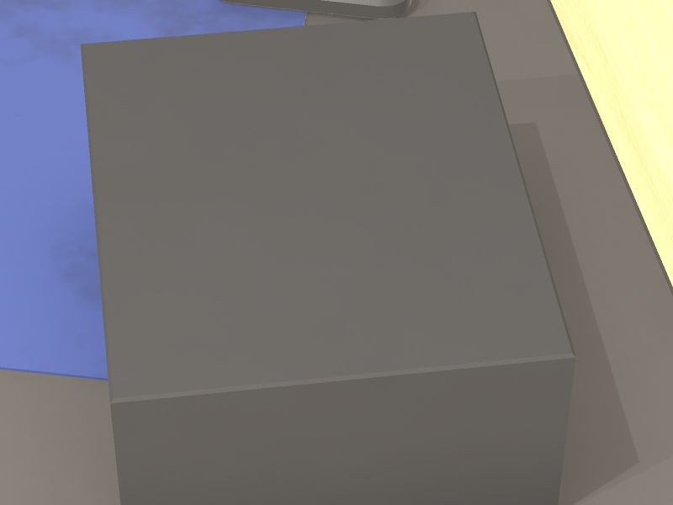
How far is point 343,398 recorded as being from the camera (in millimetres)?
520

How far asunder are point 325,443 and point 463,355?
0.04 m

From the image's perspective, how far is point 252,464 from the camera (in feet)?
1.75

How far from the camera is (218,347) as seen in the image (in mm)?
522

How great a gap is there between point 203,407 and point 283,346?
0.03 metres

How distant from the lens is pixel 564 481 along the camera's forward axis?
22.51 inches

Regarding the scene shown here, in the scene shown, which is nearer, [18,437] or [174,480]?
[174,480]

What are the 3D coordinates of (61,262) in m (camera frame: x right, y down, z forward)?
(-0.080, 0.003, 0.628)

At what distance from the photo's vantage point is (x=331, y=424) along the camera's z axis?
0.53 m

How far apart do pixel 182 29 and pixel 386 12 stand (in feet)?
0.22

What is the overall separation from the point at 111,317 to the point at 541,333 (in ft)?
0.34

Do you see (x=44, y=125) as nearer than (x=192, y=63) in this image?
No

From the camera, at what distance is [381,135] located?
576 millimetres

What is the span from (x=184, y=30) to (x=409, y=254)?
0.614 feet

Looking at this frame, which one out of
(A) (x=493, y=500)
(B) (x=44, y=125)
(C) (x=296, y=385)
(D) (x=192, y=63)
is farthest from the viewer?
(B) (x=44, y=125)

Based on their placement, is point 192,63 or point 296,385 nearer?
point 296,385

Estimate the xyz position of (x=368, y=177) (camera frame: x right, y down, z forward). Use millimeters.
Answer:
(8, -20, 565)

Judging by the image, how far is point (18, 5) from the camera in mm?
712

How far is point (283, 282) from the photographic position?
0.54 meters

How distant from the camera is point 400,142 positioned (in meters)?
0.57

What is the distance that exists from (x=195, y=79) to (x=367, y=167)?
0.06 m

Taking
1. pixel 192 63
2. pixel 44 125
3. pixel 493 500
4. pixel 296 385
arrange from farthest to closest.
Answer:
1. pixel 44 125
2. pixel 192 63
3. pixel 493 500
4. pixel 296 385

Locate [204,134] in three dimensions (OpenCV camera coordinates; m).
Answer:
(-0.035, -0.031, 0.576)
